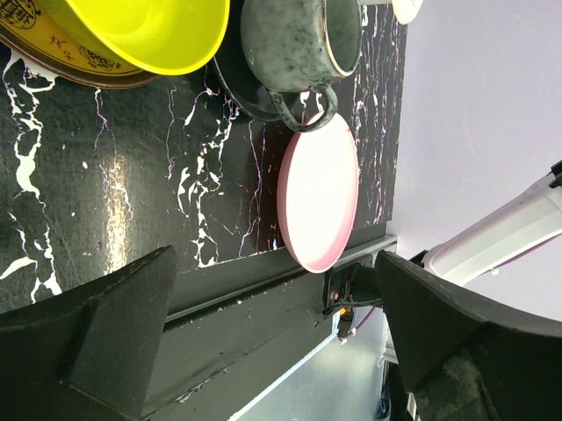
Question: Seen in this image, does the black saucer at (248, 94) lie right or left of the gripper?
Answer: left

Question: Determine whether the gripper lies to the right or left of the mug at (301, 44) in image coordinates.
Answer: left

